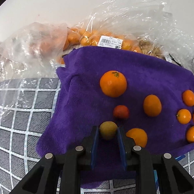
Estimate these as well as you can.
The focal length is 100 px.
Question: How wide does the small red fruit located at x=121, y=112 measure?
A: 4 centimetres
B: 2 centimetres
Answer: B

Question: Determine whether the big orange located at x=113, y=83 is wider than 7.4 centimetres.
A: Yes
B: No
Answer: B

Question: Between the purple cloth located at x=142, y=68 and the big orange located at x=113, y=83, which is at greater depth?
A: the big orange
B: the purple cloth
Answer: B

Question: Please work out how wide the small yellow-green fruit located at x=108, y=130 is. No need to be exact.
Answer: 2 centimetres

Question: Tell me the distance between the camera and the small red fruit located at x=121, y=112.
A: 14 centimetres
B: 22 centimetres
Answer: A

